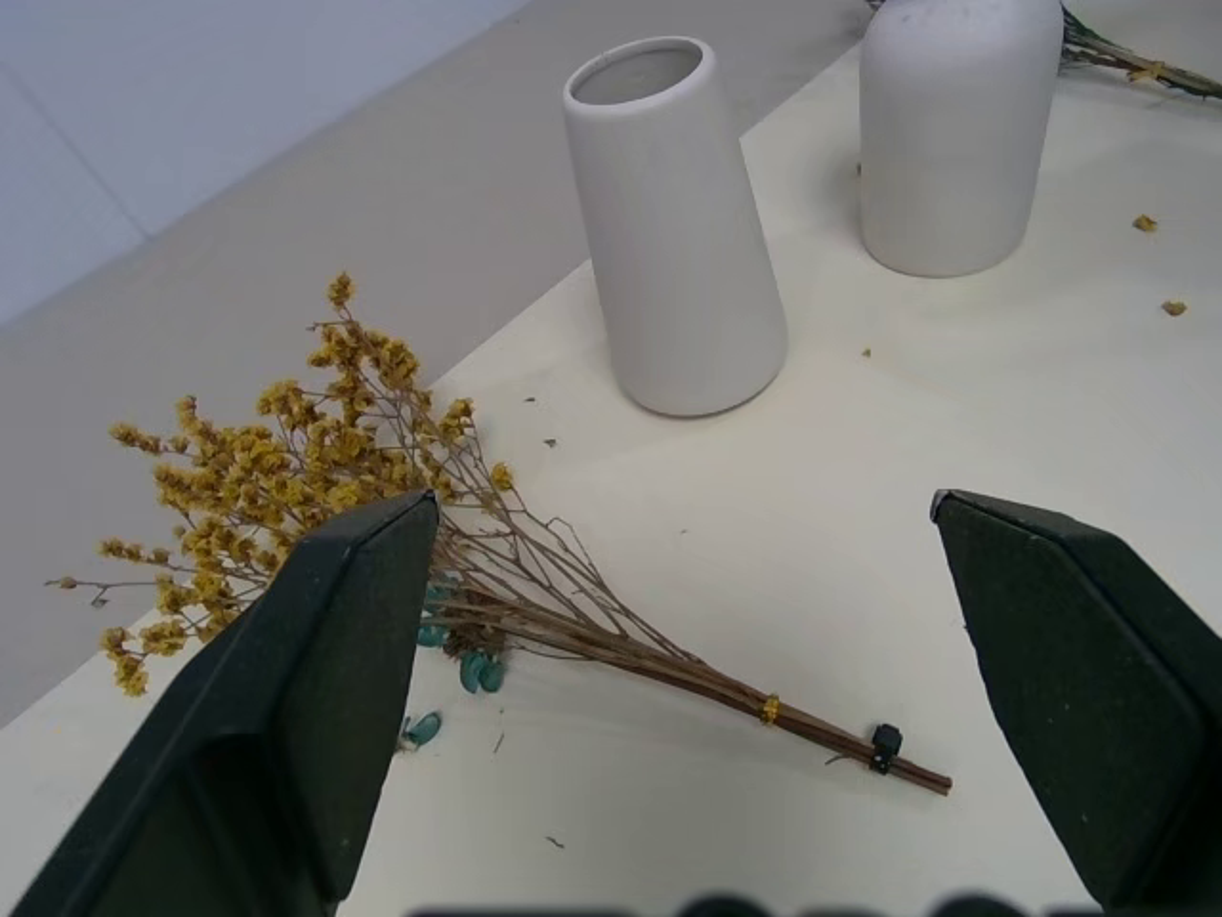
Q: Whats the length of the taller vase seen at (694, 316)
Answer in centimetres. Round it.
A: 15 centimetres
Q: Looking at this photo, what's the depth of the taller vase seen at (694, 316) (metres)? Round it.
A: 0.30 metres
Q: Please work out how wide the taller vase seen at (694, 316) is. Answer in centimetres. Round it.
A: 7 centimetres
